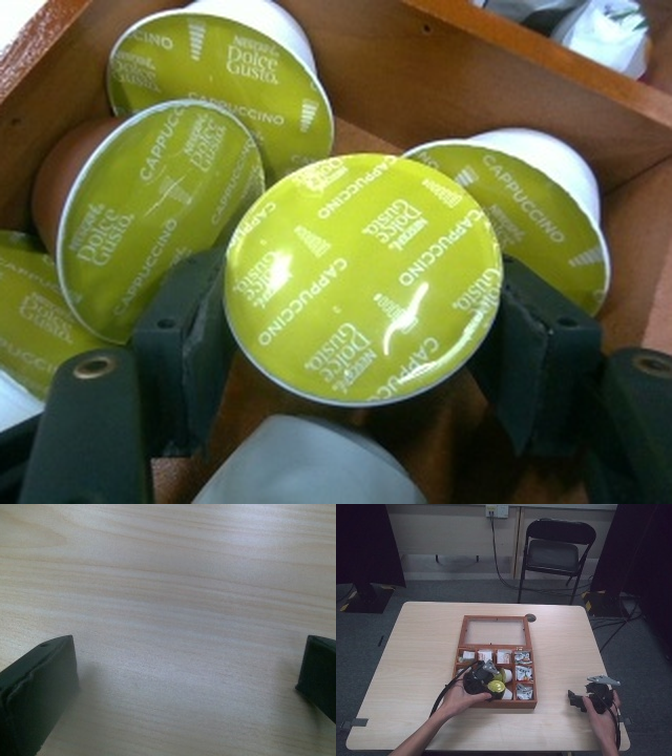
[request] So which is further, the spot at 34,103 or the spot at 660,86?
[reply] The spot at 660,86.
[request] Along the viewing direction, how far away is the spot at 65,250?
[reply] 2.9 in.
[request] Does the spot at 271,480 appear closer to the camera than the spot at 116,88 in this picture?
[reply] Yep.
[request] Assess if the spot at 17,345 is at a larger distance from the camera than the wooden box at 530,80.
[reply] Nope.
